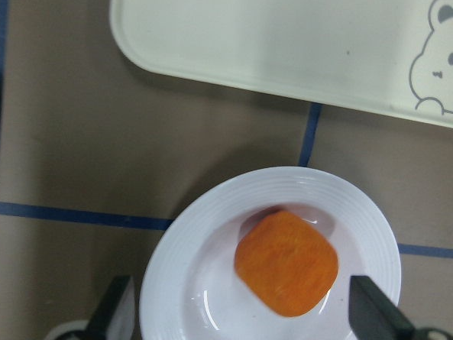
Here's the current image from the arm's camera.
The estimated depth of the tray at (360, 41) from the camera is 29.6 cm.
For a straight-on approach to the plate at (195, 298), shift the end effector 2.5 cm to the left and 7.1 cm down.
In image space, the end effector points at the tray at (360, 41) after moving up.
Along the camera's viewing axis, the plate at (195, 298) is 28.9 cm out.
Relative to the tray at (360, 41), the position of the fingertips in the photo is lower.
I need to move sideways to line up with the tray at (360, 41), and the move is 11.1 cm to the right.
